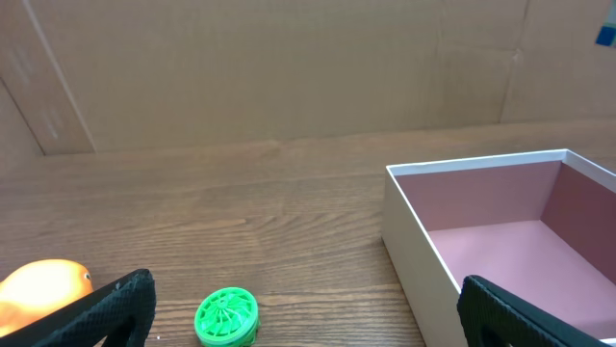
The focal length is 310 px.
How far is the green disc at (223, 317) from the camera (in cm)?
24.7
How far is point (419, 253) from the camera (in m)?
0.238
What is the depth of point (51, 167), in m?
0.559
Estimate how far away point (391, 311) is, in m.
0.271
